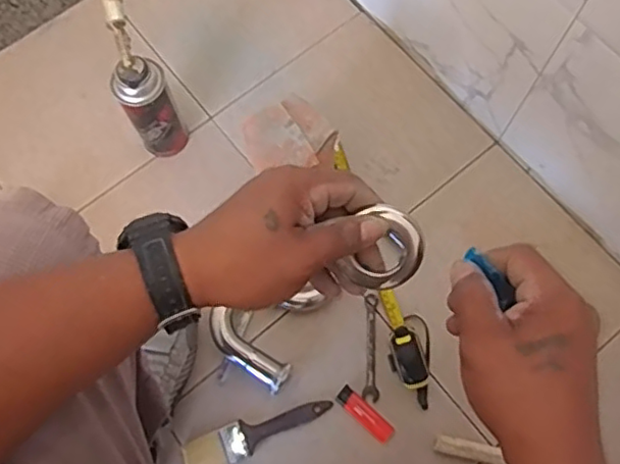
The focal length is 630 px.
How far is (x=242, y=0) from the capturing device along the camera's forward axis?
1000mm

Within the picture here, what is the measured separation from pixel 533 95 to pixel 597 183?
140mm

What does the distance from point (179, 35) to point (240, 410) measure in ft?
1.88

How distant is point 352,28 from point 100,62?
39.7 centimetres

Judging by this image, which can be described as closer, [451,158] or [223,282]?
[223,282]

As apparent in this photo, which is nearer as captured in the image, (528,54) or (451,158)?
(528,54)

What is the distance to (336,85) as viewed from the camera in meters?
0.91

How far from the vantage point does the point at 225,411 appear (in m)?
0.81

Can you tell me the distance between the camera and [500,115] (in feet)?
2.85

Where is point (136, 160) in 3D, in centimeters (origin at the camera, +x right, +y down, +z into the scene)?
(-25.9, -10.7, 93.6)

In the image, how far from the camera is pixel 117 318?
0.35 metres

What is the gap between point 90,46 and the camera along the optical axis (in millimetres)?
978

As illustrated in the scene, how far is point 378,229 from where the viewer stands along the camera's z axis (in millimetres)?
395

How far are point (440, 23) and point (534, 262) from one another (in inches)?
23.05

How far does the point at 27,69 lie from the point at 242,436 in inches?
25.59

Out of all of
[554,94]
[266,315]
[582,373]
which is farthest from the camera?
[266,315]

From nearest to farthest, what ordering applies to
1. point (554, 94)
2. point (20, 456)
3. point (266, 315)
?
point (20, 456)
point (554, 94)
point (266, 315)

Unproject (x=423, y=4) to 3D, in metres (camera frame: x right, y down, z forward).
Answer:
(0.159, -0.319, 0.868)

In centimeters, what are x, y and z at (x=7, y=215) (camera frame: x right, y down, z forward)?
(-19.8, -1.1, 41.3)

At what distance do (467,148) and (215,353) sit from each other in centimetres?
46.5

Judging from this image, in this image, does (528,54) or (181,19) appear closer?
(528,54)

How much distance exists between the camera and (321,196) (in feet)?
1.24

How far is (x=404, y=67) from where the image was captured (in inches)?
37.78
